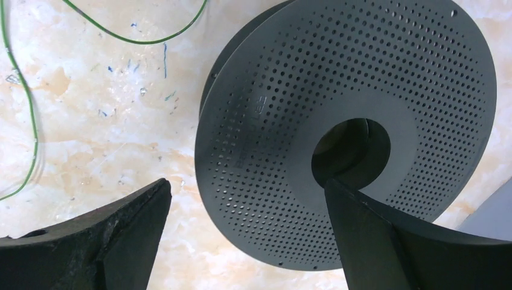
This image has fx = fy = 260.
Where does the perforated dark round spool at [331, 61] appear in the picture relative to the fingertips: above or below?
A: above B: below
A
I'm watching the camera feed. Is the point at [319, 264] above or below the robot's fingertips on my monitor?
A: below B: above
A
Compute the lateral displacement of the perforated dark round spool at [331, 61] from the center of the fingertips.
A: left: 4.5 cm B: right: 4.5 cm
B
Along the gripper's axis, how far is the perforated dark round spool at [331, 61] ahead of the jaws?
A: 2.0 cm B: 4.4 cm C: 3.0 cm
B
